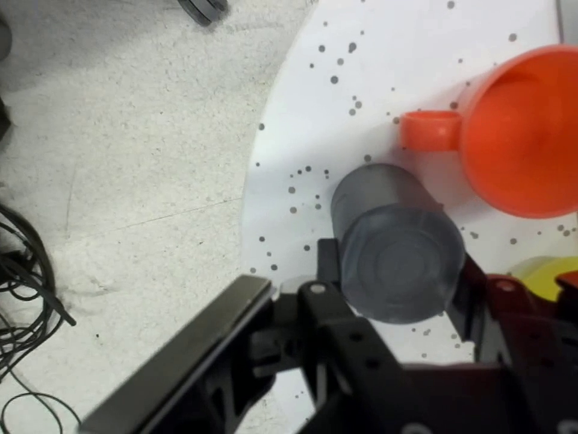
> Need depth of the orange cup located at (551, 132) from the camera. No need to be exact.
16 cm
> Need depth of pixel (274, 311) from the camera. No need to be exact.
12 cm
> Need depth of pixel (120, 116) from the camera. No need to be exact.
79 cm
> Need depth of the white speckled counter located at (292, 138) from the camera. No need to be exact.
19 cm
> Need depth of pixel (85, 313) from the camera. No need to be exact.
93 cm
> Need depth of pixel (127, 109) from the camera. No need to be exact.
78 cm
